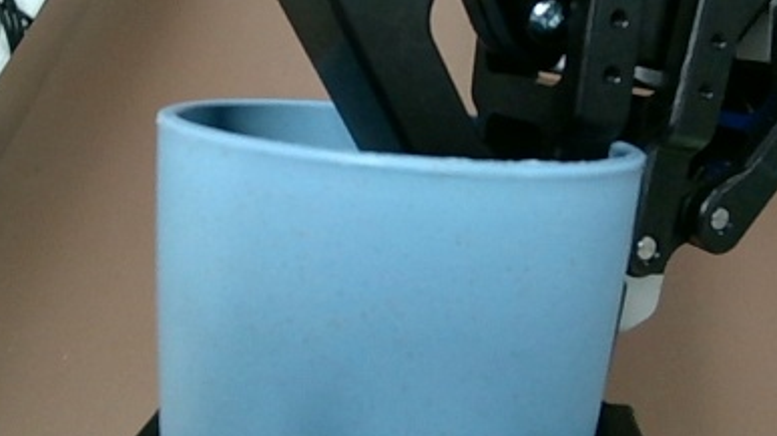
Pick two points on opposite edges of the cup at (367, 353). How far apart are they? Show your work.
Actual size ≈ 6.8 cm
Opposite edges: (157, 353), (609, 353)
Size in pixels = 609 − 157 = 452 px
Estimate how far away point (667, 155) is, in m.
0.153
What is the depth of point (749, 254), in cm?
64.1
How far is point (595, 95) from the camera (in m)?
0.138
